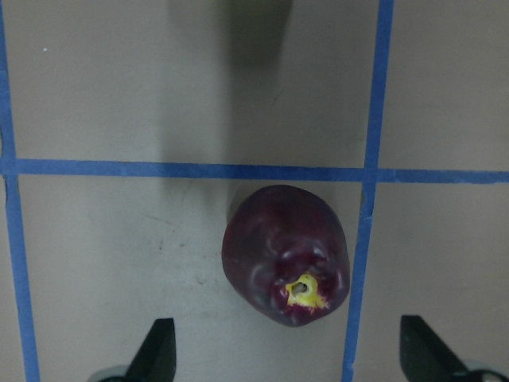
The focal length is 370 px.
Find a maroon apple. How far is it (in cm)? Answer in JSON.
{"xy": [285, 256], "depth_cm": 18.9}
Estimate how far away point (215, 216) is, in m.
0.257
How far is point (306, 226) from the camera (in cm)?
19.6
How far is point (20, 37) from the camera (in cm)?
21.8
